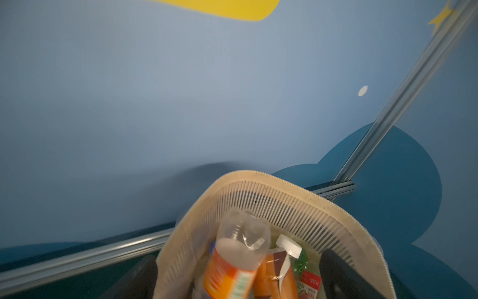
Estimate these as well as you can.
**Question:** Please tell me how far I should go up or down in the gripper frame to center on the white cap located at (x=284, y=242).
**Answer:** Down: 6.3 in

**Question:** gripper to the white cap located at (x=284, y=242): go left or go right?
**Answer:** Right

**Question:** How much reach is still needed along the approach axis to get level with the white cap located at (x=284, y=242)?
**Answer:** 5.5 in

